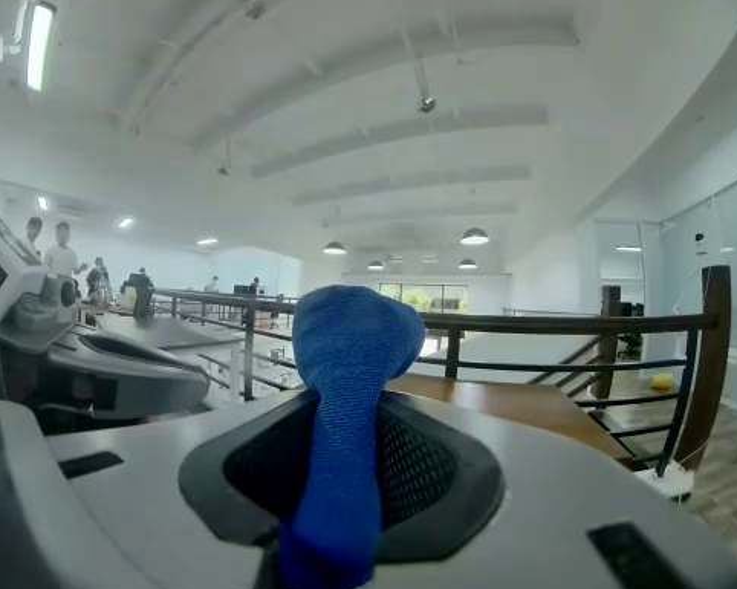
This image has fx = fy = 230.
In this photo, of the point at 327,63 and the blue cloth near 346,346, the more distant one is the point at 327,63.
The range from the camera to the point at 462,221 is 496.5cm.
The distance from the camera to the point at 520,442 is 5.9cm.
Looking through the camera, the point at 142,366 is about 9.1cm away.
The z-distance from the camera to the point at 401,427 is 8.0cm.
